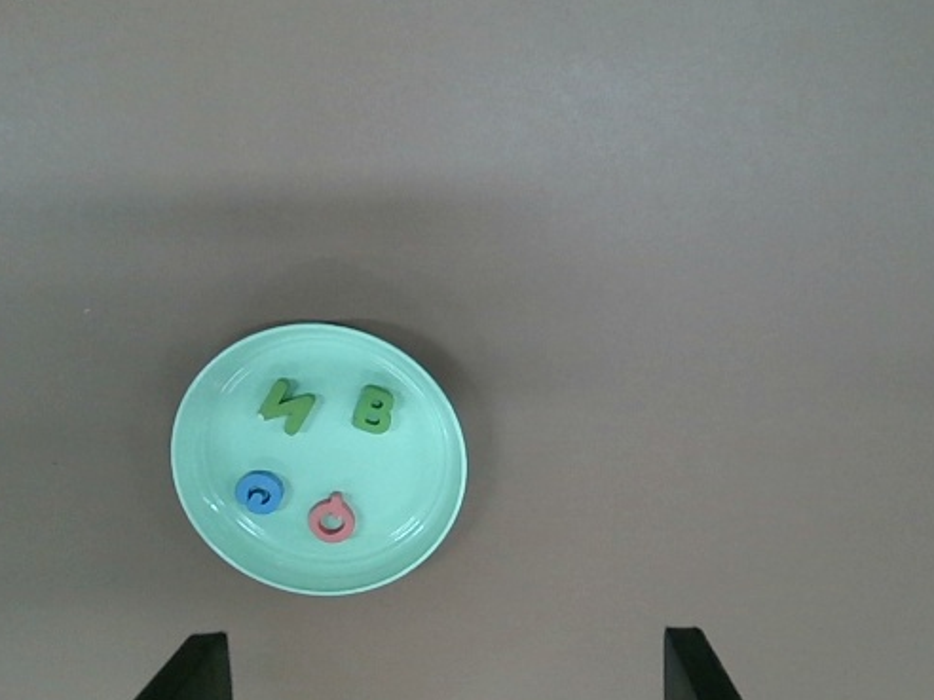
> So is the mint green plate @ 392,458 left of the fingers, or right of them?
left
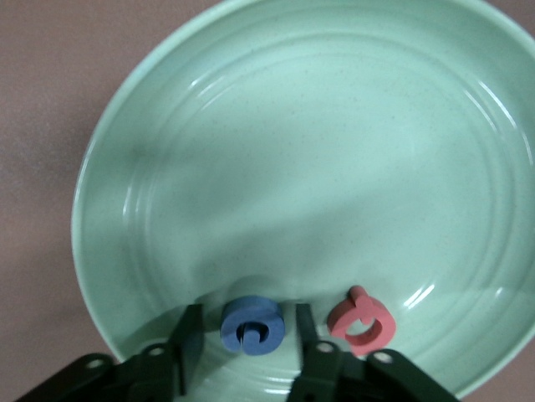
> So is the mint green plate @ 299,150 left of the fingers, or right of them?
right
